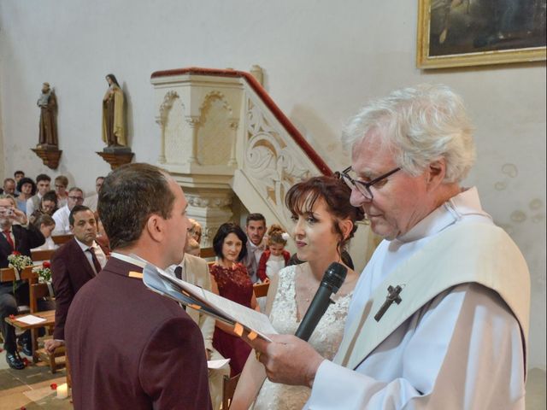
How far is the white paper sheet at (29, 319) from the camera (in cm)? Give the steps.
Endpoints: (16, 319), (46, 319)
True size: about 27.1 cm
Apparent size = 46 - 16 = 30 px
Focal length: about 510 px
Depth = focal length * true size / apparent size = 510 * 27.1 / 30 = 460.7 cm
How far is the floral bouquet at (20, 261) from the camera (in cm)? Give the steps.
Endpoints: (8, 262), (32, 262)
True size: about 24.4 cm
Apparent size = 32 - 8 = 24 px
Depth = focal length * true size / apparent size = 510 * 24.4 / 24 = 518.5 cm
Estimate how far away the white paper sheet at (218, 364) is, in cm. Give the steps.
Endpoints: (207, 364), (229, 361)
True size: about 11.9 cm
Apparent size = sqrt((229 - 207)^2 + (364 - 361)^2) = 22 px
Depth = focal length * true size / apparent size = 510 * 11.9 / 22 = 275.9 cm
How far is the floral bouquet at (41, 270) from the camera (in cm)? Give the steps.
Endpoints: (46, 261), (46, 282)
True size: about 21.0 cm
Apparent size = 282 - 261 = 21 px
Depth = focal length * true size / apparent size = 510 * 21.0 / 21 = 510.0 cm
